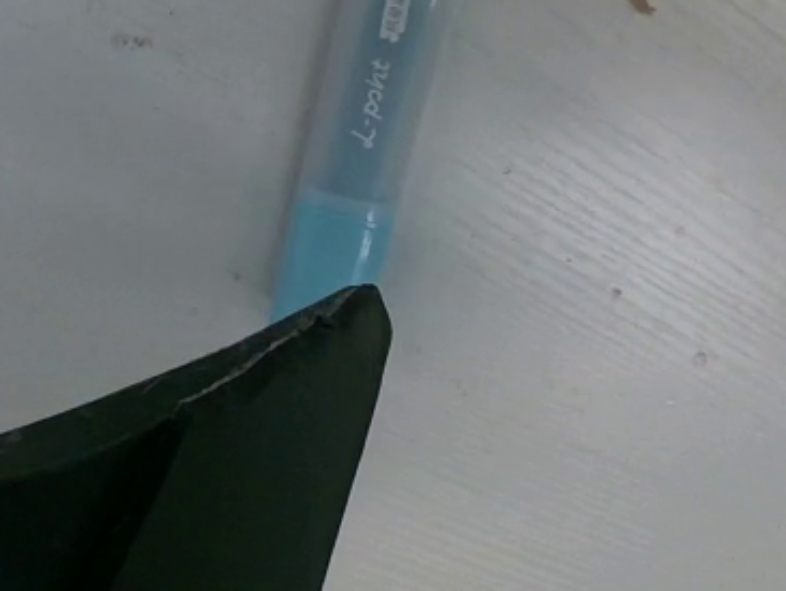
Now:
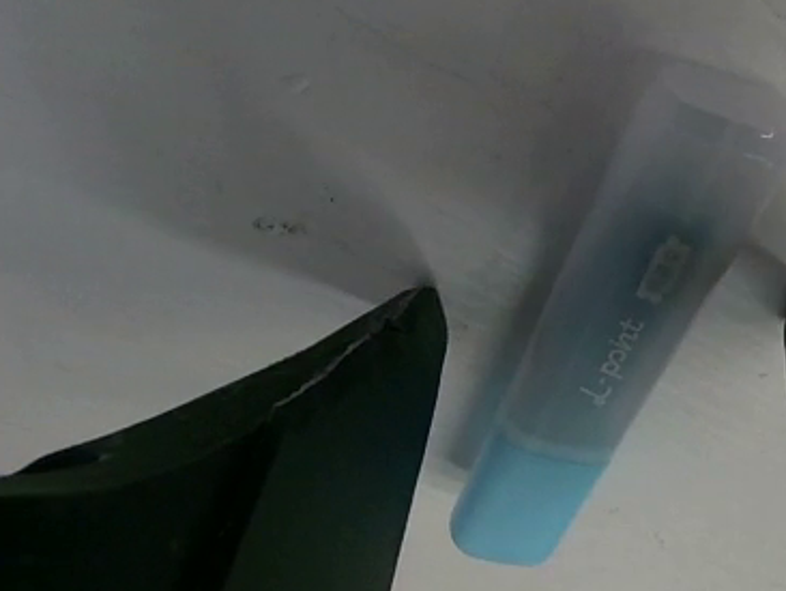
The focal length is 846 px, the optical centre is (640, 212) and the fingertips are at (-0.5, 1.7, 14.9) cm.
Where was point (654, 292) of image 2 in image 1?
[392, 31]
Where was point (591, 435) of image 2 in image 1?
[365, 182]
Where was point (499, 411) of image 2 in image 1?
[298, 186]
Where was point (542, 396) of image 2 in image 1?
[322, 151]
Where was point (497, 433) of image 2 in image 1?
[298, 206]
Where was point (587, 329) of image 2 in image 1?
[349, 79]
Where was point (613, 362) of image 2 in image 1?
[372, 102]
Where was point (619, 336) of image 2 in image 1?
[372, 76]
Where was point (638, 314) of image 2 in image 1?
[384, 55]
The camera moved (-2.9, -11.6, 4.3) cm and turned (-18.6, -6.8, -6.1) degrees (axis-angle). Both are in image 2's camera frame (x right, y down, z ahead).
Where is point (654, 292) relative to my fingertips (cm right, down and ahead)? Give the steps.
Match in image 1: (392, 31)
Lens distortion: small
Without the rotation = (392, 31) rotated by (18.6, 6.8, 6.1) degrees = (510, -304)
Disparity in y = -304 - 292 = -596 px
Pixels from centre = -304 - 212 = -516 px
Depth = (focal length × move down - pixels from centre × move ahead) / disparity = (846 × (-11.6) - (-516) × 4.3) / (-596) = (-9813.6 - (-2218.8)) / (-596) = -7594.8 / (-596) = 12.7 cm
Right of the camera = (x - centre x) × depth / focal length = (654 - 640) × 12.7 / 846 = 0.2 cm
Down from the camera = (y - centre y) × depth / focal length = (292 - 212) × 12.7 / 846 = 1.2 cm
Offset = (right, down, depth) - fingertips = (0.2, 1.2, 12.7) - (-0.5, 1.7, 14.9) = (0.7, -0.5, -2.2) cm
Is that point where the fingertips would close? no
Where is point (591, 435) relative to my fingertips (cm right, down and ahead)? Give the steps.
Match in image 1: (365, 182)
Lens distortion: small
Without the rotation = (365, 182) rotated by (18.6, 6.8, 6.1) degrees = (477, -127)
Disparity in y = -127 - 435 = -562 px
Pixels from centre = -127 - 212 = -339 px
Depth = (focal length × move down - pixels from centre × move ahead) / disparity = (846 × (-11.6) - (-339) × 4.3) / (-562) = (-9813.6 - (-1457.7)) / (-562) = -8355.9 / (-562) = 14.9 cm
Right of the camera = (x - centre x) × depth / focal length = (591 - 640) × 14.9 / 846 = -0.9 cm
Down from the camera = (y - centre y) × depth / focal length = (435 - 212) × 14.9 / 846 = 3.9 cm
Offset = (right, down, depth) - fingertips = (-0.9, 3.9, 14.9) - (-0.5, 1.7, 14.9) = (-0.4, 2.2, 0.0) cm
Is that point where the fingertips would close? maybe
